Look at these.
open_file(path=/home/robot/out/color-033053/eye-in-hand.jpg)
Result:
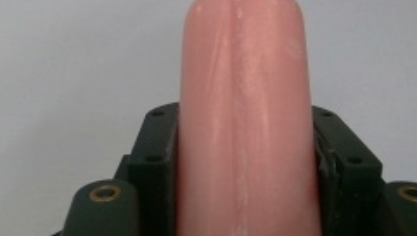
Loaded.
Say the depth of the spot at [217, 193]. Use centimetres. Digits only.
7.9
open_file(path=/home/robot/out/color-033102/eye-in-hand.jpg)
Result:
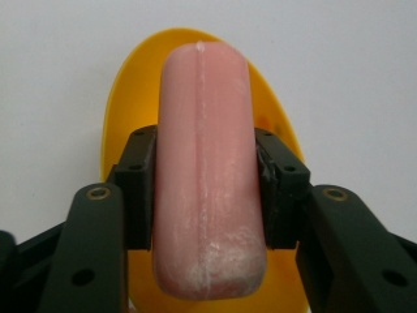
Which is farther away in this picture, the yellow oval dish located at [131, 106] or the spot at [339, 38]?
spot at [339, 38]
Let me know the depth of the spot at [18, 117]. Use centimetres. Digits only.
16.4
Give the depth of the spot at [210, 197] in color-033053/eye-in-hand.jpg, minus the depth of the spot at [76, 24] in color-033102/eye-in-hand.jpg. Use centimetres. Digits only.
-11.4
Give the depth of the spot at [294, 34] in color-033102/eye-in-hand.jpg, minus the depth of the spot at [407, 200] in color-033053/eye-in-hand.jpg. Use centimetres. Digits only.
13.5
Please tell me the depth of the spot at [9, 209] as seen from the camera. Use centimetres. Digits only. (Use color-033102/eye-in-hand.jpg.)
14.5
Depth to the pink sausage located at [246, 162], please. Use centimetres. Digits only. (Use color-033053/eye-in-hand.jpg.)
8.0
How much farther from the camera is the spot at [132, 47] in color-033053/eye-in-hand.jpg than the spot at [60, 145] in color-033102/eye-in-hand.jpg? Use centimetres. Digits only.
3.3
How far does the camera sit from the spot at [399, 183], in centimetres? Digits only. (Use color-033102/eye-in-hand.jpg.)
17.3
